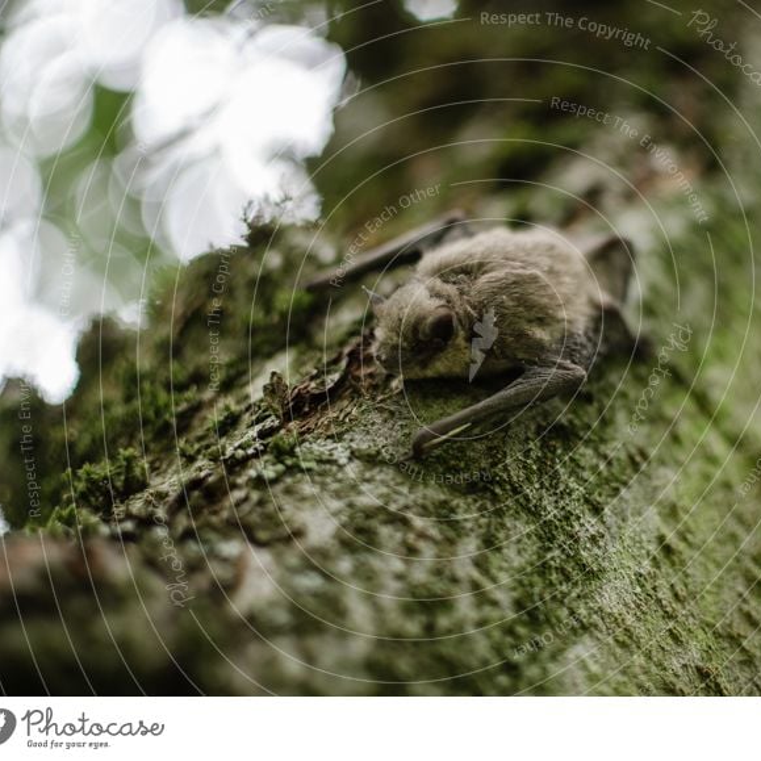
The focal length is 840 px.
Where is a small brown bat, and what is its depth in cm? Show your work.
Pixel: (496, 310)
Edge pixels: (309, 289), (622, 305)
Span in pixels = sqrt((622 - 309)^2 + (305 - 289)^2) = 313 px
Actual span ≈ 5.2 cm
Distance from the camera = focal length * actual span / span in pixels = 840 * 5.2 / 313 = 14.0 cm
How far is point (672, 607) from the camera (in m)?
0.135
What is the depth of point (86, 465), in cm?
13.3
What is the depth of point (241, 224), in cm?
14.9
